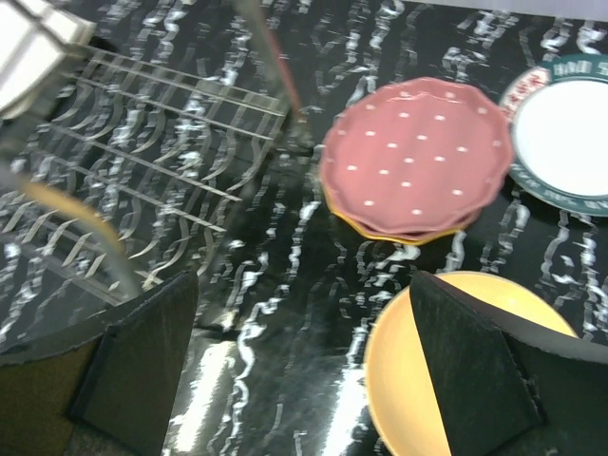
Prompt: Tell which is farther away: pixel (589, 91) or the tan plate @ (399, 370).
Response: Pixel (589, 91), I'd say.

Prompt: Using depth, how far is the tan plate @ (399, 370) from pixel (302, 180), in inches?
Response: That's roughly 9.9 inches.

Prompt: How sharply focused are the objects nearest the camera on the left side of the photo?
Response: They are blurred

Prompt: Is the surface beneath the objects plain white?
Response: No

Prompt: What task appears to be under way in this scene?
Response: Possibly placing dishes in a rack

